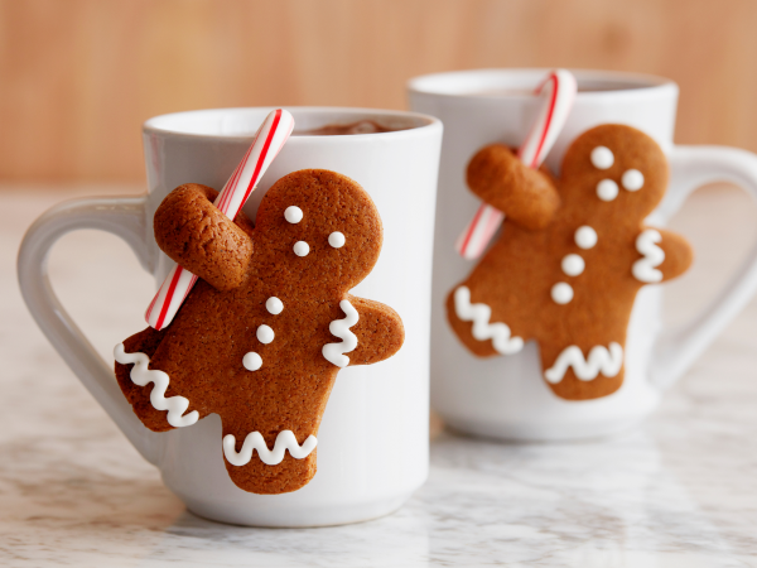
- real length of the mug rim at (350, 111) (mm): 82
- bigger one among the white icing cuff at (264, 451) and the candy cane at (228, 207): candy cane
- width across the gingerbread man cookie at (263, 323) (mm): 66
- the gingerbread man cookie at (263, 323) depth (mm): 379
